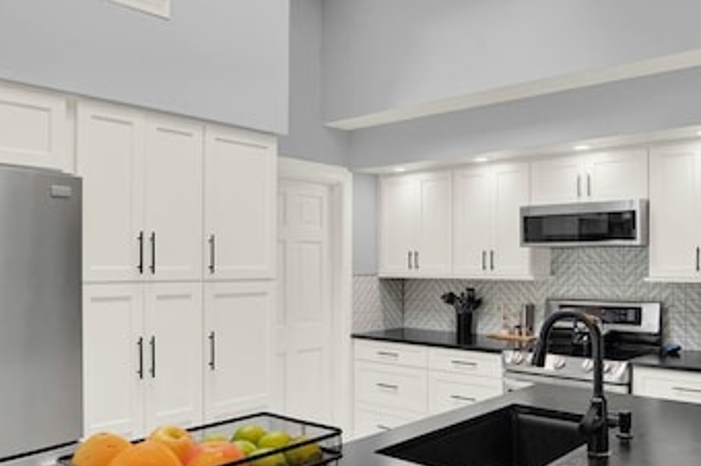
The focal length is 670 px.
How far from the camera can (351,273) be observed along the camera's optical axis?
5.27 meters

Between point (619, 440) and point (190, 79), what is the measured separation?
2622mm

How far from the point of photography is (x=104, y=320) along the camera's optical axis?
311cm

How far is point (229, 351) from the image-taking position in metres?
3.64

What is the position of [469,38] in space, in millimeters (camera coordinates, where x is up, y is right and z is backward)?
(1238, 764, -4263)

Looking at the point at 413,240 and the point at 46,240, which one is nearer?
the point at 46,240

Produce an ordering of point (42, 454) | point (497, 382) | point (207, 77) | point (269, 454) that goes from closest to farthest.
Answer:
point (269, 454)
point (42, 454)
point (207, 77)
point (497, 382)

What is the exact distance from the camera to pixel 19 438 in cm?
269

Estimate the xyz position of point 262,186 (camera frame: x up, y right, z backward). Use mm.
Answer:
(257, -488, -3821)

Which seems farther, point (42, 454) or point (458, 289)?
point (458, 289)

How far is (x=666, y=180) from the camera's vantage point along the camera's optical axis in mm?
3875

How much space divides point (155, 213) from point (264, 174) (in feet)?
2.40

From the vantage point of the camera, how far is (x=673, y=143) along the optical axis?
387 cm

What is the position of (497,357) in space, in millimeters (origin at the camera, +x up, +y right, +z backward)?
(-835, 988, -4369)

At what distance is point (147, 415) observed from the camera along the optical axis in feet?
10.6

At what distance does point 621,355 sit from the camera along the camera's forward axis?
4.18m

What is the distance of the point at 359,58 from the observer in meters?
4.92

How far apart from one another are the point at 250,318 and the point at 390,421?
69.6 inches

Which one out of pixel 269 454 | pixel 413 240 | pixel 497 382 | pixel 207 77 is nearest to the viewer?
pixel 269 454

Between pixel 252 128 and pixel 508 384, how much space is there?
2286mm

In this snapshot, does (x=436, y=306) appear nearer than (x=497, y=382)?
No

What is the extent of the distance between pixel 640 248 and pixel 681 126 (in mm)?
992

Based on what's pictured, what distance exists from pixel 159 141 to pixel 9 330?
1161 millimetres
